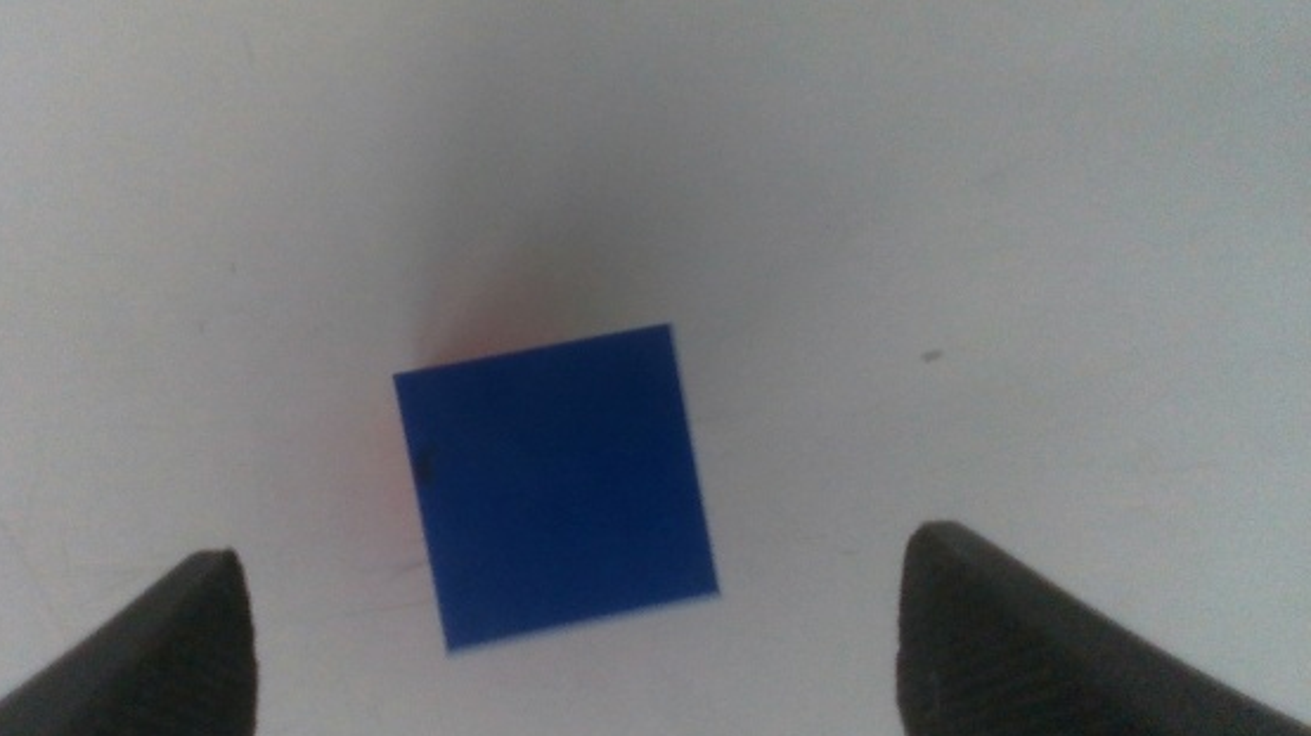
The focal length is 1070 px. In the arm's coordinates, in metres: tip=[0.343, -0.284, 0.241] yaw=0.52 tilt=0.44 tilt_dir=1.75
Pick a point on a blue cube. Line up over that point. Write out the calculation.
Blue cube: at (545, 427)
Spot straight below the gripper: (507, 533)
Offset right in the image: about 0.008 m
Offset up in the image: about 0.020 m
Image right, in the arm's axes = (cos(yaw), sin(yaw)) = (cos(0.52), sin(0.52)) = (0.868, 0.497)
Image up, in the arm's axes = (-sin(yaw), cos(yaw)) = (-0.497, 0.868)
Move = offset right * image right + offset up * image up = 0.008 * (0.868, 0.497) + 0.020 * (-0.497, 0.868) = (-0.003, 0.021) m
New position = tip + move = (0.343, -0.284) + (-0.003, 0.021) = (0.340, -0.263) m
Length of the move = sqrt((-0.003)^2 + 0.021^2) = 0.021 m
Lined up before the move (within 0.02 m)? 0.021 >= 0.02, so no
